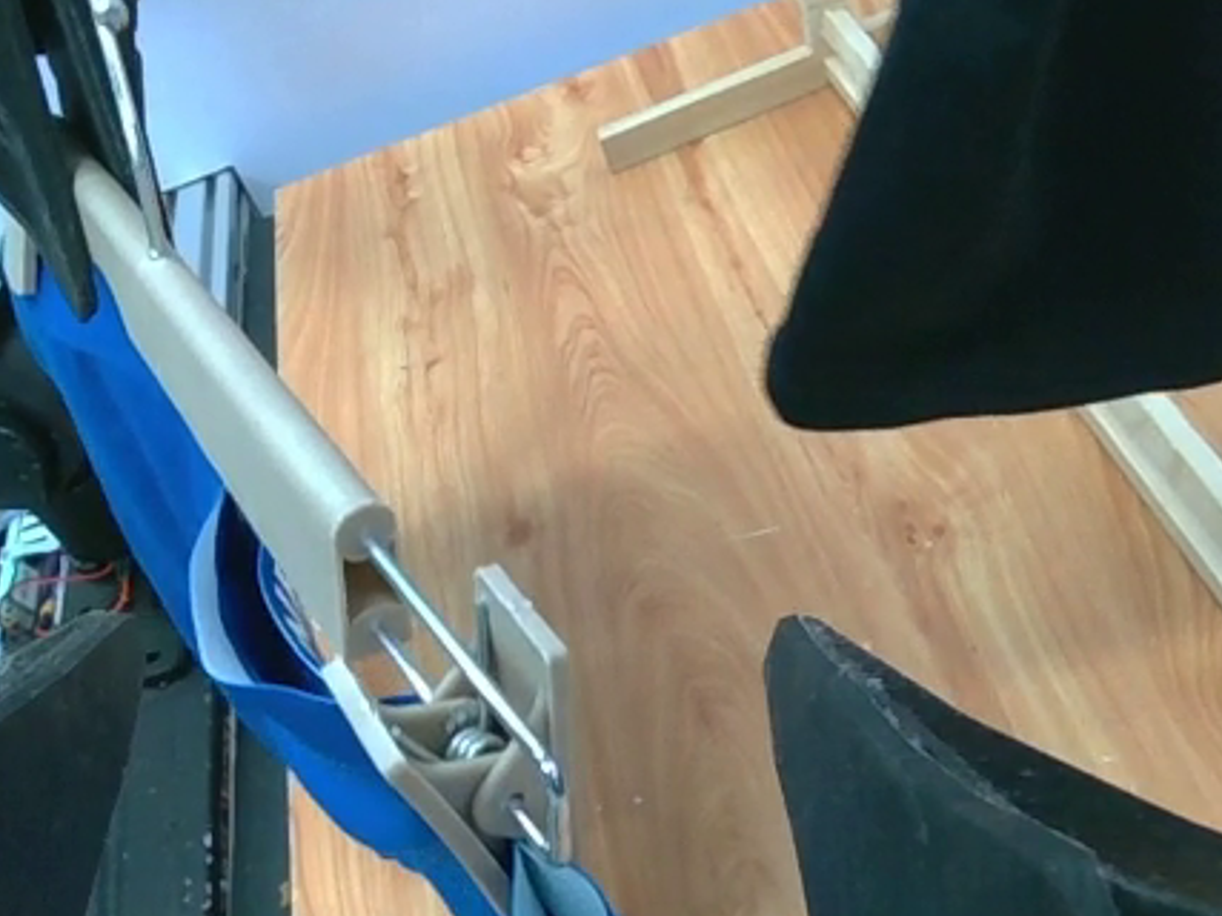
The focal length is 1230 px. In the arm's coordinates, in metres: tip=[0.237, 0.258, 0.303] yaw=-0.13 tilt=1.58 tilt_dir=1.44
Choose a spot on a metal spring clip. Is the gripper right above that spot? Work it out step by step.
Metal spring clip: pixel (502, 699)
Where the gripper would land: (473, 679)
Gap right in the image ≈ 0.004 m
Gap up in the image ≈ -0.003 m
Image right, in the arm's axes = (cos(yaw), sin(yaw)) = (cos(-0.13), sin(-0.13)) = (0.992, -0.130)
Image up, in the arm's axes = (-sin(yaw), cos(yaw)) = (0.130, 0.992)
Move = gap right × image right + gap up × image up = 0.004 × (0.992, -0.130) + (-0.003) × (0.130, 0.992) = (0.004, -0.003) m
New position = tip + move = (0.237, 0.258) + (0.004, -0.003) = (0.241, 0.255) m
Length of the move = √(0.004² + (-0.003)²) = 0.005 m
Lined up (within 0.02 m)? 0.005 < 0.02, so yes
